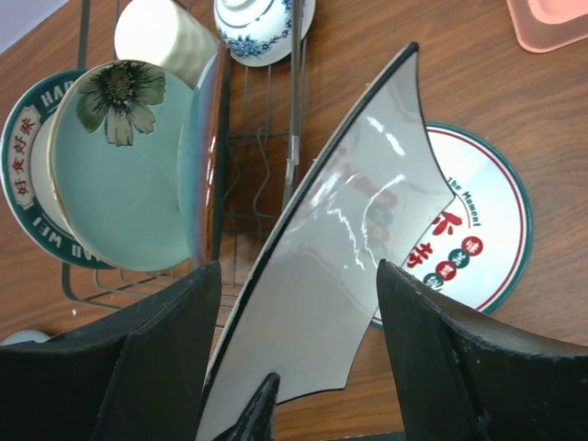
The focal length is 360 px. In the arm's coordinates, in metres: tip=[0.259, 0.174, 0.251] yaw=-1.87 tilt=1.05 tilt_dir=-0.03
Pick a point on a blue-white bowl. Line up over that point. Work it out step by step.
Blue-white bowl: at (254, 28)
Spot straight below the gripper: (396, 268)
Error right in the picture ≈ -0.121 m
Error up in the picture ≈ 0.241 m
Picture right, in the arm's axes = (cos(yaw), sin(yaw)) = (cos(-1.87), sin(-1.87)) = (-0.295, -0.956)
Picture up, in the arm's axes = (-sin(yaw), cos(yaw)) = (0.956, -0.295)
Move = error right × picture right + error up × picture up = -0.121 × (-0.295, -0.956) + 0.241 × (0.956, -0.295) = (0.266, 0.045) m
New position = tip + move = (0.259, 0.174) + (0.266, 0.045) = (0.525, 0.219) m
Length of the move = √(0.266² + 0.045²) = 0.270 m
Lined up before the move (within 0.02 m)? 0.270 ≥ 0.02, so no
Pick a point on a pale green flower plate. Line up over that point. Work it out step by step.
Pale green flower plate: at (119, 117)
Spot straight below the gripper: (396, 268)
Error right in the picture ≈ -0.215 m
Error up in the picture ≈ 0.135 m
Picture right, in the arm's axes = (cos(yaw), sin(yaw)) = (cos(-1.87), sin(-1.87)) = (-0.295, -0.956)
Picture up, in the arm's axes = (-sin(yaw), cos(yaw)) = (0.956, -0.295)
Move = error right × picture right + error up × picture up = -0.215 × (-0.295, -0.956) + 0.135 × (0.956, -0.295) = (0.192, 0.166) m
New position = tip + move = (0.259, 0.174) + (0.192, 0.166) = (0.451, 0.340) m
Length of the move = √(0.192² + 0.166²) = 0.254 m
Lined up before the move (within 0.02 m)? 0.254 ≥ 0.02, so no
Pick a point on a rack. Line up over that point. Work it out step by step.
Rack: at (254, 144)
Spot straight below the gripper: (396, 268)
Error right in the picture ≈ -0.162 m
Error up in the picture ≈ 0.146 m
Picture right, in the arm's axes = (cos(yaw), sin(yaw)) = (cos(-1.87), sin(-1.87)) = (-0.295, -0.956)
Picture up, in the arm's axes = (-sin(yaw), cos(yaw)) = (0.956, -0.295)
Move = error right × picture right + error up × picture up = -0.162 × (-0.295, -0.956) + 0.146 × (0.956, -0.295) = (0.187, 0.112) m
New position = tip + move = (0.259, 0.174) + (0.187, 0.112) = (0.446, 0.286) m
Length of the move = √(0.187² + 0.112²) = 0.218 m
Lined up before the move (within 0.02 m)? 0.218 ≥ 0.02, so no
